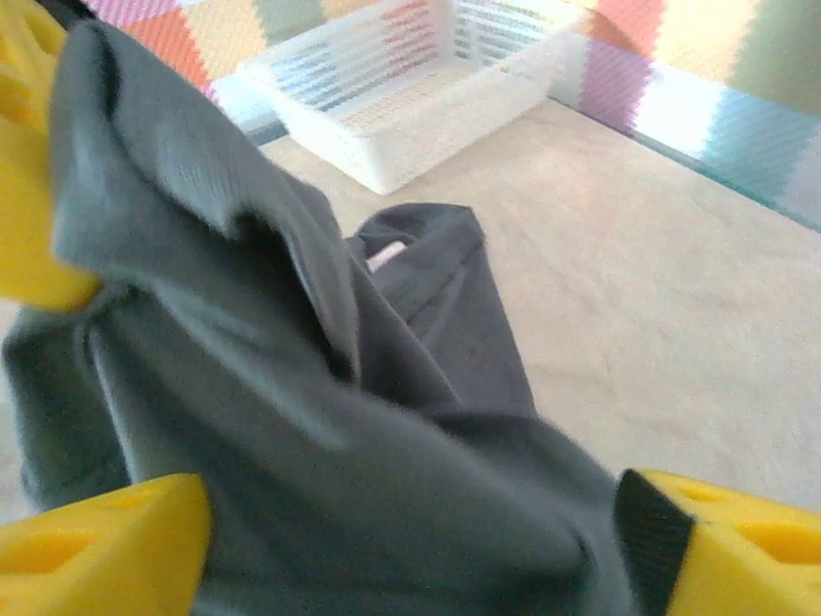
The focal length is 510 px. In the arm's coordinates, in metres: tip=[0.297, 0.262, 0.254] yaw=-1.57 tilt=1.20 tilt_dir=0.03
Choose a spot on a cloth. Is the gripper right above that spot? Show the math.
Cloth: at (240, 356)
Spot straight below the gripper: (412, 499)
Error right in the picture ≈ -0.026 m
Error up in the picture ≈ 0.013 m
Picture right, in the arm's axes = (cos(yaw), sin(yaw)) = (cos(-1.57), sin(-1.57)) = (0.001, -1.000)
Picture up, in the arm's axes = (-sin(yaw), cos(yaw)) = (1.000, 0.001)
Move = error right * picture right + error up * picture up = -0.026 * (0.001, -1.000) + 0.013 * (1.000, 0.001) = (0.013, 0.026) m
Goal = tip + move = (0.297, 0.262) + (0.013, 0.026) = (0.310, 0.288) m
Length of the move = sqrt(0.013^2 + 0.026^2) = 0.029 m
Lined up (within 0.02 m)? 0.029 >= 0.02, so no
